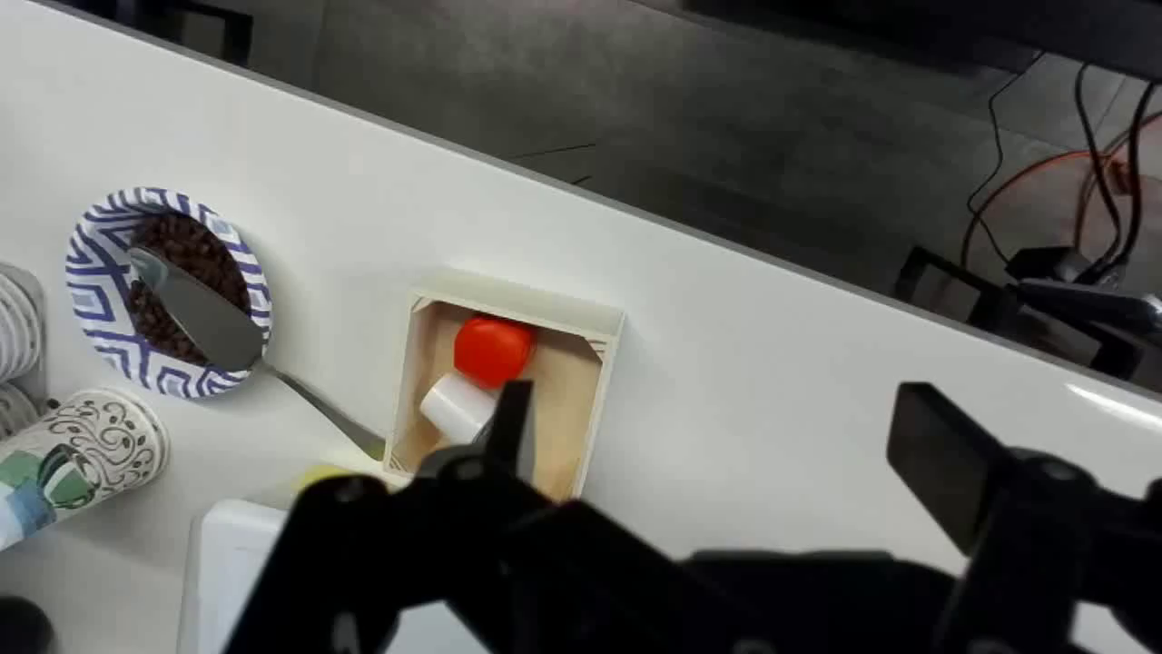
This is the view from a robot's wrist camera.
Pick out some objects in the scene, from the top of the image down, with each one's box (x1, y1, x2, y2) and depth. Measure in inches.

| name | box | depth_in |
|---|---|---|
| patterned paper bowl | [65, 187, 272, 399] | 19.3 |
| gray spatula | [128, 247, 385, 461] | 18.6 |
| wooden box | [384, 270, 624, 500] | 18.6 |
| red plastic object | [454, 316, 535, 389] | 17.0 |
| white cylinder | [420, 372, 497, 444] | 17.8 |
| patterned paper cup | [0, 389, 169, 550] | 19.8 |

